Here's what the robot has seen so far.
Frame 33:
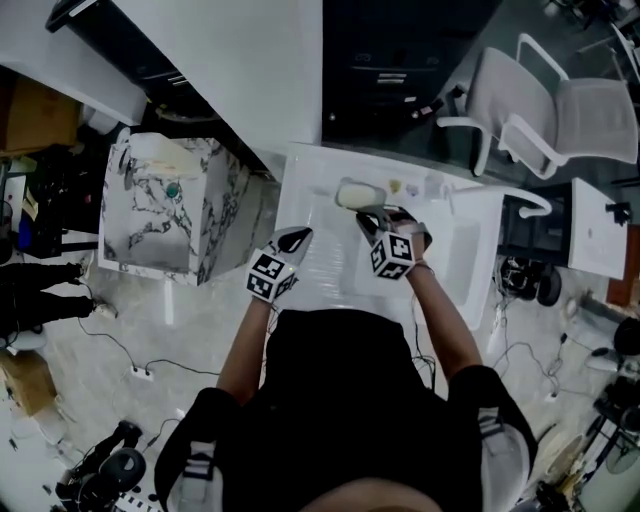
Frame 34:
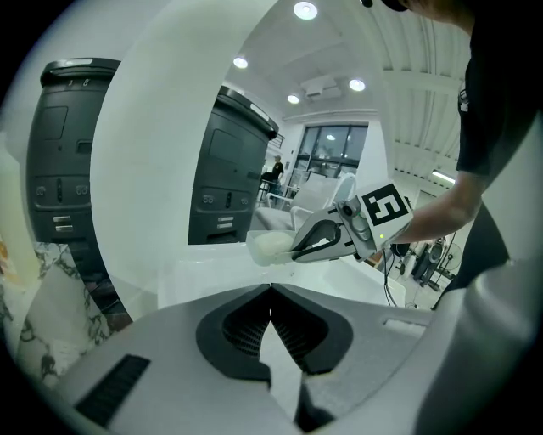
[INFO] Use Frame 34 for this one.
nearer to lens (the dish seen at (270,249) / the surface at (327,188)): The dish seen at (270,249)
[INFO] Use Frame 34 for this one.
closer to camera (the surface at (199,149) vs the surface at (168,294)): The surface at (168,294)
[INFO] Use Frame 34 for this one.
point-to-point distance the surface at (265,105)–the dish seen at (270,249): 713.6 centimeters
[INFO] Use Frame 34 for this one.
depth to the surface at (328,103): 418.0 centimeters
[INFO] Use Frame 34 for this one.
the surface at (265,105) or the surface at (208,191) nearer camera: The surface at (208,191)
